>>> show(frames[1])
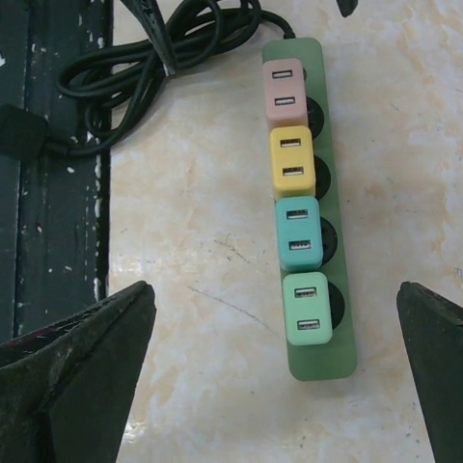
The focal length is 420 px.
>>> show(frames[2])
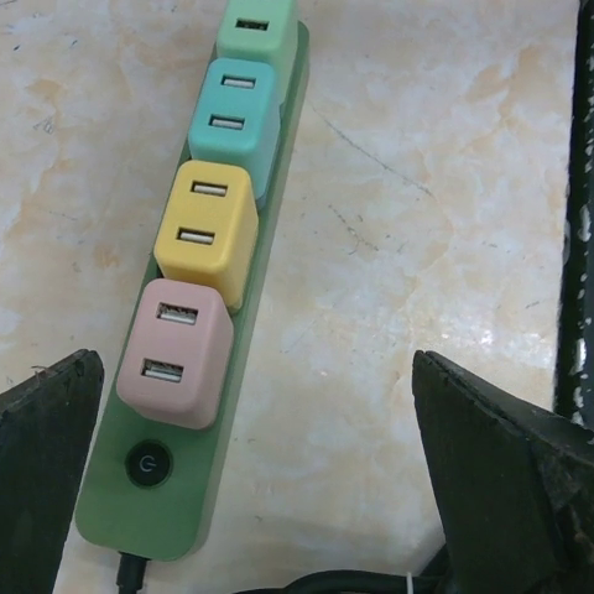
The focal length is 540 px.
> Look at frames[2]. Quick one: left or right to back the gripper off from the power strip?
right
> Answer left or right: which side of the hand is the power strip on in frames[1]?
right
